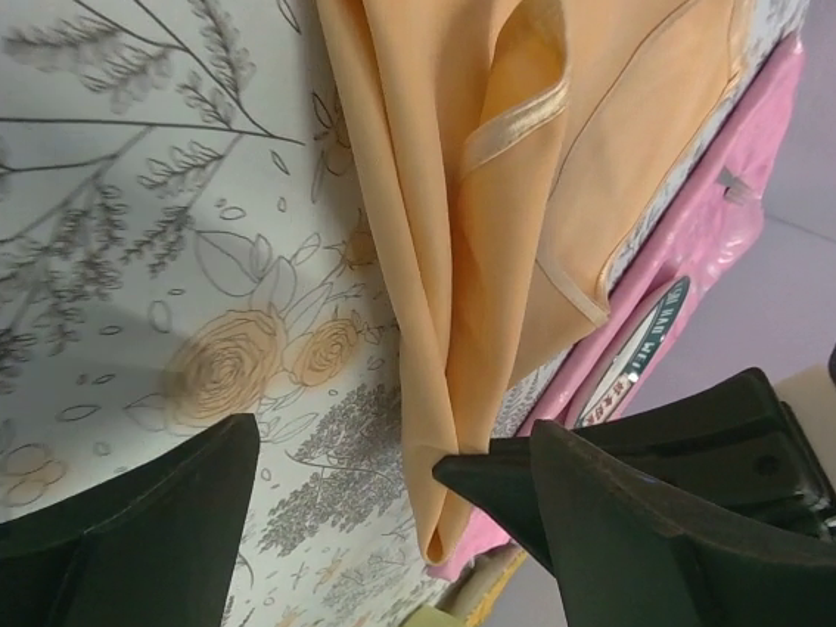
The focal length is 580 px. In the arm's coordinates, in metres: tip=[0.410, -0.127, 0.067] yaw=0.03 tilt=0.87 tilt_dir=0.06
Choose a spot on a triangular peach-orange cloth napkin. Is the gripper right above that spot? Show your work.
Triangular peach-orange cloth napkin: pixel (521, 126)
Going straight down, the gripper lands at: (275, 346)
Gap right in the picture ~ 0.064 m
Gap up in the picture ~ 0.053 m
Picture right, in the arm's axes = (cos(yaw), sin(yaw)) = (cos(0.03), sin(0.03)) = (1.000, 0.030)
Picture up, in the arm's axes = (-sin(yaw), cos(yaw)) = (-0.030, 1.000)
Move = gap right * picture right + gap up * picture up = 0.064 * (1.000, 0.030) + 0.053 * (-0.030, 1.000) = (0.062, 0.055) m
Target = tip + move = (0.410, -0.127) + (0.062, 0.055) = (0.472, -0.072) m
Distance to move = sqrt(0.062**2 + 0.055**2) = 0.083 m
Lined up (within 0.02 m)? 0.083 >= 0.02, so no
